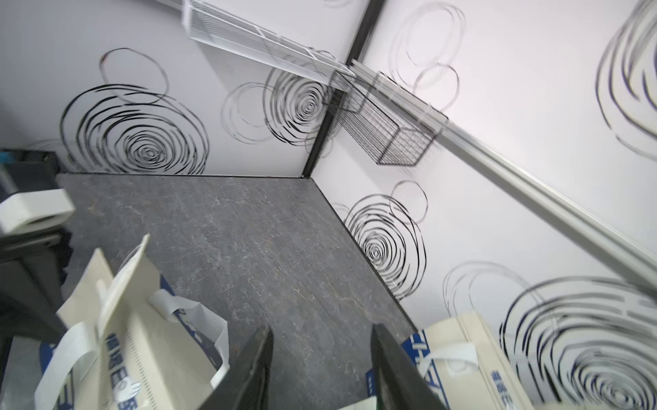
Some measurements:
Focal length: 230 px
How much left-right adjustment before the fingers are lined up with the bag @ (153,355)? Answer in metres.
left: 0.121m

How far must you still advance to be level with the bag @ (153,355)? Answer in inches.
1.5in

